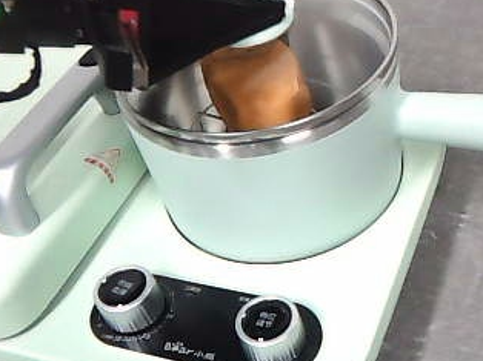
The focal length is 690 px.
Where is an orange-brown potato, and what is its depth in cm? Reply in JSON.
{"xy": [257, 83], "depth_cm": 37.5}
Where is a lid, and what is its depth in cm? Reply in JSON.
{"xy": [326, 37], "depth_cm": 41.7}
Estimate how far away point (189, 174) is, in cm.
35.4
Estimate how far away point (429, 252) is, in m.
0.461
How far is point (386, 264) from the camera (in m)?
0.389
